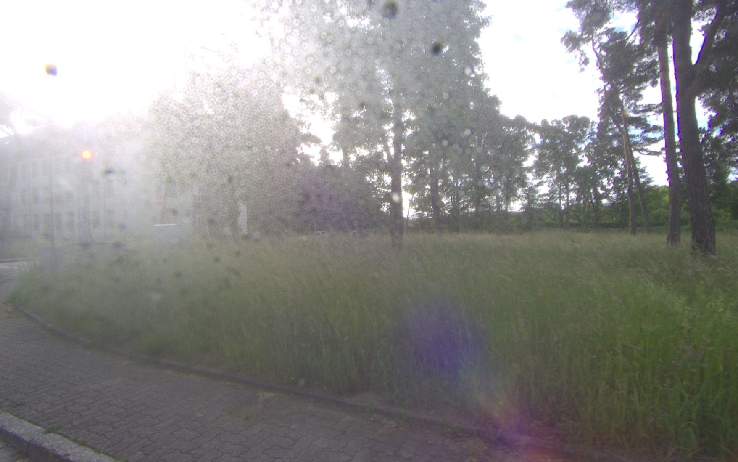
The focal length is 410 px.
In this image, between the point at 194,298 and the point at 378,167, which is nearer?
the point at 194,298

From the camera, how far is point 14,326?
6331mm

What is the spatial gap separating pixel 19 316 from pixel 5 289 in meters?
5.02

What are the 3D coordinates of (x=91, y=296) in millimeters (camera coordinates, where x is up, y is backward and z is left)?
(-946, -6107, 4146)

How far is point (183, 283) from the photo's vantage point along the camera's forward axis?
18.1 feet

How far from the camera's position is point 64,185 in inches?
2115

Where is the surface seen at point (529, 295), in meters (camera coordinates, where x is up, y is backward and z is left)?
(-0.56, -3.78, -1.47)

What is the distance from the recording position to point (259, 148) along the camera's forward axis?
28111mm

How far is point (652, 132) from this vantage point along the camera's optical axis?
45.9 metres

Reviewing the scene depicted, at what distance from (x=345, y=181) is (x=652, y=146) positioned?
138ft

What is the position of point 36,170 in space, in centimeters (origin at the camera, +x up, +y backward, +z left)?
(816, -5734, 4662)

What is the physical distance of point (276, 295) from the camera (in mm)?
4685

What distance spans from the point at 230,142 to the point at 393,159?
9.34 metres

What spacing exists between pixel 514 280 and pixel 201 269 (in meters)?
3.73

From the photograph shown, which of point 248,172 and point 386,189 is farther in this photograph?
point 248,172

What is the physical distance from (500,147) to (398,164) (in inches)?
1209

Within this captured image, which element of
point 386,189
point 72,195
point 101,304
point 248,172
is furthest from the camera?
point 72,195

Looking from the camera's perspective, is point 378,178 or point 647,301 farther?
point 378,178

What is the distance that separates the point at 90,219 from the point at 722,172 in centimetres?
7033

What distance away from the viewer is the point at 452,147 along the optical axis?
18.7 meters

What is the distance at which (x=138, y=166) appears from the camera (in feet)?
151

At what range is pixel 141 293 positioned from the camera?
559cm

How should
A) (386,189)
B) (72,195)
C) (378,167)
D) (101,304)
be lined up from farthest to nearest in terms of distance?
(72,195)
(386,189)
(378,167)
(101,304)
